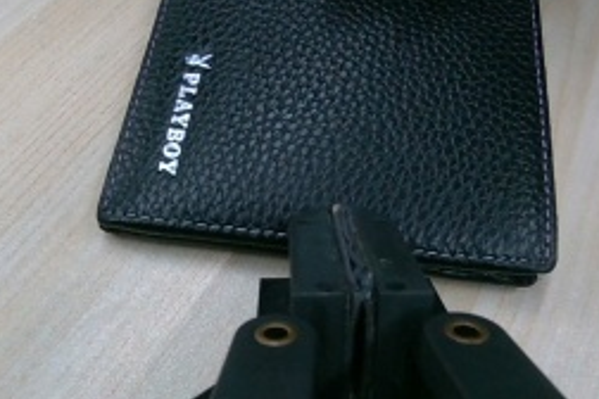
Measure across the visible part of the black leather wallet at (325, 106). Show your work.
True span ≈ 10.0 cm
Edges: (129, 106), (545, 106)
Span in pixels = 545 - 129 = 416 px
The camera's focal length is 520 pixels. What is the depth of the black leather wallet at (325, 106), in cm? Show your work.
Distance = focal length * true span / span in pixels = 520 * 10.0 / 416 = 12.5 cm
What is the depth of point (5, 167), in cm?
12.5
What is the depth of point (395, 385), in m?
0.073
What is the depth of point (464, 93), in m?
0.124
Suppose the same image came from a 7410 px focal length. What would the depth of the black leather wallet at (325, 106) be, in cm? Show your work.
Distance = focal length * true span / span in pixels = 7410 * 10.0 / 416 = 178.1 cm
